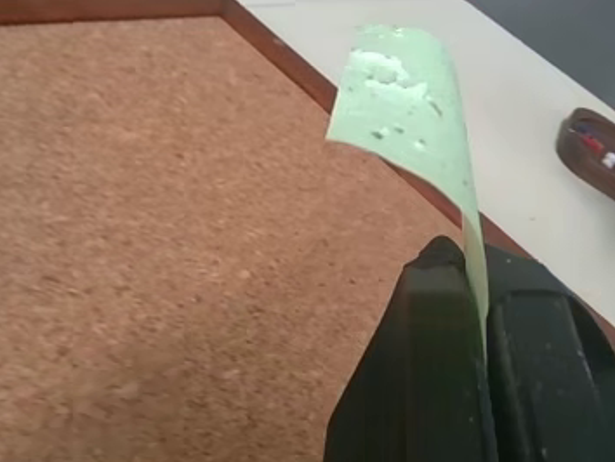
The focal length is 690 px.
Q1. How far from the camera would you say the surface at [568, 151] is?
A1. 39.4 centimetres

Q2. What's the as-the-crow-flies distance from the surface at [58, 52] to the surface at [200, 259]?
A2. 10.0 centimetres

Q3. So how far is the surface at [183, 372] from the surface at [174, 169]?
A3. 7.8 centimetres

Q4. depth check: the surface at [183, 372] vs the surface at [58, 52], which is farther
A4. The surface at [58, 52]

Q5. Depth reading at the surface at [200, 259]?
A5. 19.9 centimetres

